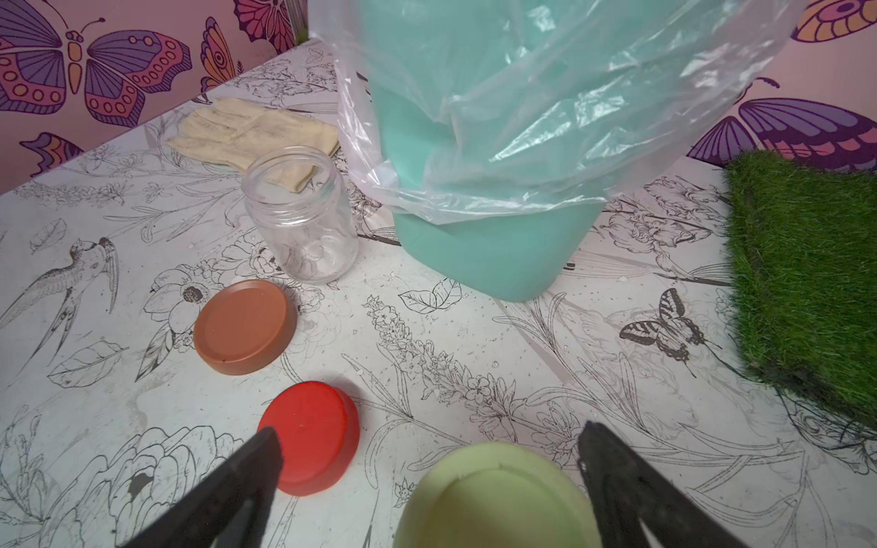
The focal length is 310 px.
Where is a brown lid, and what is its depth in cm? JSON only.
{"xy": [245, 327], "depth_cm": 27.6}
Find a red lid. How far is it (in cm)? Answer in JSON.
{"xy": [311, 436], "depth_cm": 21.9}
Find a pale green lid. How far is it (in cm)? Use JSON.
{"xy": [493, 498], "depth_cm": 11.8}
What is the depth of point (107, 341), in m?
0.286
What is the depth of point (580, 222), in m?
0.203
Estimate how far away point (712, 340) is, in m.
0.295
